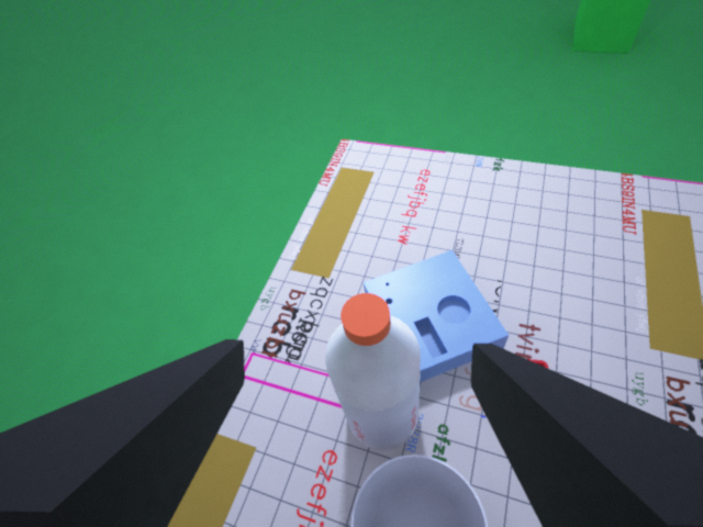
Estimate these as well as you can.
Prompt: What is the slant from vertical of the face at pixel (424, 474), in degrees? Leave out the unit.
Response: 6

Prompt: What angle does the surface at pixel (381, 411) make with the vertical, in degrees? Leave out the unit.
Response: 0

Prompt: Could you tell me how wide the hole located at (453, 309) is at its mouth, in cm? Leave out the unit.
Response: 3

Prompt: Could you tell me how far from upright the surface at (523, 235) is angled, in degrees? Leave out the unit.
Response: 90

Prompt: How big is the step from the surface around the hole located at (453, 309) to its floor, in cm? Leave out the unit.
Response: 1

